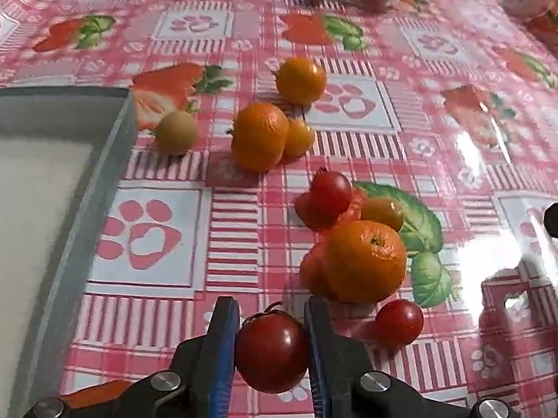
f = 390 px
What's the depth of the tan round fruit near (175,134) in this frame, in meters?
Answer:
It's 0.218 m away.
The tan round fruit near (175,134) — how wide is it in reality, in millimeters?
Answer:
Approximately 26 mm.
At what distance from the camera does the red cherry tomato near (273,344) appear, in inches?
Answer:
About 4.0 in.
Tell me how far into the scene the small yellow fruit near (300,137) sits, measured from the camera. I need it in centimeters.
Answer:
Roughly 22.9 cm from the viewpoint.
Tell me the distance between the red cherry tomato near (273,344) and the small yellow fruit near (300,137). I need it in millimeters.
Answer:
It's about 151 mm.
